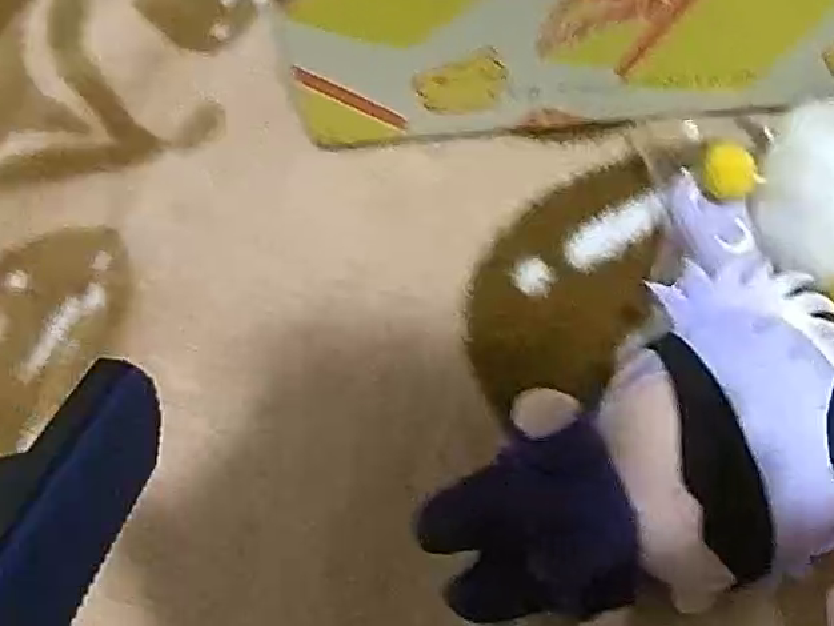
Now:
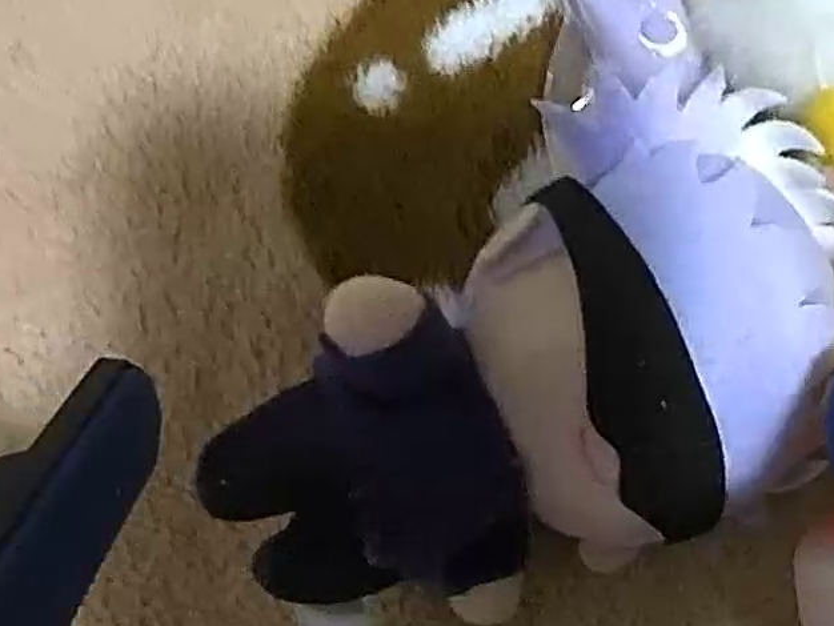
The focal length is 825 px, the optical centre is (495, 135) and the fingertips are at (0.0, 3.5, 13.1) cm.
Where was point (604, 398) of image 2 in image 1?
[692, 472]
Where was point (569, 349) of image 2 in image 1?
[669, 441]
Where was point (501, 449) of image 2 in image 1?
[623, 511]
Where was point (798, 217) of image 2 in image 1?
[822, 356]
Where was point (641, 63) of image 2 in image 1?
[718, 257]
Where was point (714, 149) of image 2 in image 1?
[765, 312]
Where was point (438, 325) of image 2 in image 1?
[586, 424]
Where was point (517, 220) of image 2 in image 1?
[634, 361]
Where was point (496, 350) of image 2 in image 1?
[620, 445]
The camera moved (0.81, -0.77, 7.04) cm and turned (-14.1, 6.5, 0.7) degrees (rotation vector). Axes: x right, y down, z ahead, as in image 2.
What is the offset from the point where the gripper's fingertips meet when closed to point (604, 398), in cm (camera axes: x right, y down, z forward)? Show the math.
In image 1: (692, 472)
Lens distortion: too large to triangulate
Depth by eye ≈ 11.1 cm
Right of the camera ≈ 1.5 cm
Down from the camera ≈ 3.7 cm
Offset = (right, down, depth) − fingertips = (1.5, 3.7, 11.1) − (0.0, 3.5, 13.1) = (1.5, 0.2, -2.0) cm
Between the fingers? yes
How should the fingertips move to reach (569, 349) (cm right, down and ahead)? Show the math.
In image 1: (669, 441)
Lens distortion: too large to triangulate
Depth by eye ≈ 11.3 cm
Right of the camera = (x − centre x) × depth / focal length = (569 − 495) × 11.3 / 825 = 1.0 cm
Down from the camera = (y − centre y) × depth / focal length = (349 − 135) × 11.3 / 825 = 2.9 cm
Offset = (right, down, depth) − fingertips = (1.0, 2.9, 11.3) − (0.0, 3.5, 13.1) = (1.0, -0.6, -1.8) cm
Between the fingers? yes
